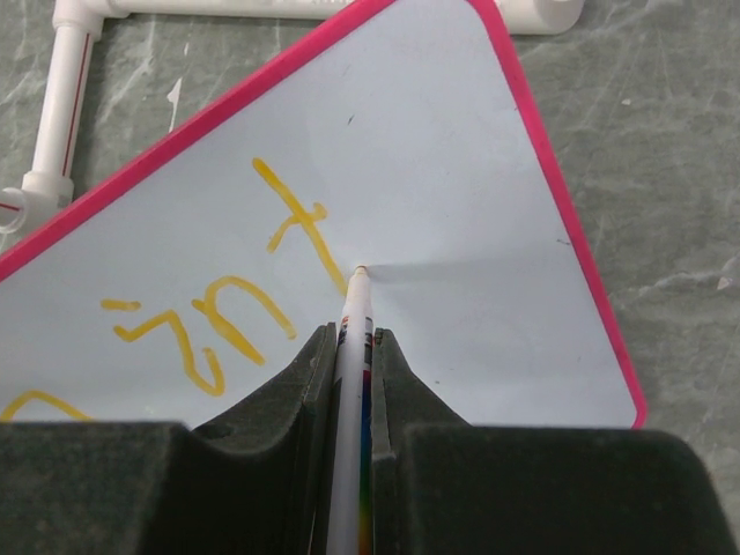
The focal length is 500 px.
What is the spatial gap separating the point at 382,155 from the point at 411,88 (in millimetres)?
22

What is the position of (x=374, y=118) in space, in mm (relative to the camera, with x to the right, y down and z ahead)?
(1, -50, 157)

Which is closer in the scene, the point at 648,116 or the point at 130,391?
the point at 130,391

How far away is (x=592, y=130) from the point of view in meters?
0.336

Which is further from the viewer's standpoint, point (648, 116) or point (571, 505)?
point (648, 116)

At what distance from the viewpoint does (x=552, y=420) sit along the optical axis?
23.5 cm

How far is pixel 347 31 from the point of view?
144 millimetres

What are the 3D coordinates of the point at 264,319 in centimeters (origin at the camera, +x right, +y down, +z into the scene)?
(-3.9, 1.6, 18.5)

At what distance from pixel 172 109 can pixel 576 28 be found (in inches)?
12.09

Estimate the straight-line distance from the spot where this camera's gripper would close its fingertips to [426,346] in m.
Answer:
0.060

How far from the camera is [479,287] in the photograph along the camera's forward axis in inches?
7.57

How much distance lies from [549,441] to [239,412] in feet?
0.196

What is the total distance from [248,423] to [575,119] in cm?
33.4

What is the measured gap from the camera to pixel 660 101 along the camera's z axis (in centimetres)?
33.0

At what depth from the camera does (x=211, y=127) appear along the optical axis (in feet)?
0.495

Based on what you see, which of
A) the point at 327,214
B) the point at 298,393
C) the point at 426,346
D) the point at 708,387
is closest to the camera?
the point at 298,393

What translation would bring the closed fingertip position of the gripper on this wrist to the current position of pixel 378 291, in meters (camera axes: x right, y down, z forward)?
(0.007, -0.013, 0.038)

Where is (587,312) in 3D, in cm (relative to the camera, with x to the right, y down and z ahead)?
(9.1, 1.5, 20.8)

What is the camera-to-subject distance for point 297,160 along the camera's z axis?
6.28 inches

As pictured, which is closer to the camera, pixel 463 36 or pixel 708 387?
pixel 463 36

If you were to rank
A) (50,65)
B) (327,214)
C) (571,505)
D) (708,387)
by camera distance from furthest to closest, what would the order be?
(50,65) > (708,387) > (327,214) > (571,505)

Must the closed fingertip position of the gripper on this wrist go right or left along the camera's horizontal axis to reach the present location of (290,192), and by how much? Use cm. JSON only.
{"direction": "left", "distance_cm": 2.2}

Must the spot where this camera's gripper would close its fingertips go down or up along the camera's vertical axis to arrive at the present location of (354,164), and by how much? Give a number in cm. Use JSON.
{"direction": "up", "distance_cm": 5.5}

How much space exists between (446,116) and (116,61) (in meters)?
0.365

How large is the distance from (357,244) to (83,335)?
0.101m

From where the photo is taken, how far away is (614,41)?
0.340 meters

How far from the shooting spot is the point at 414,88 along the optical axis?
15.4cm
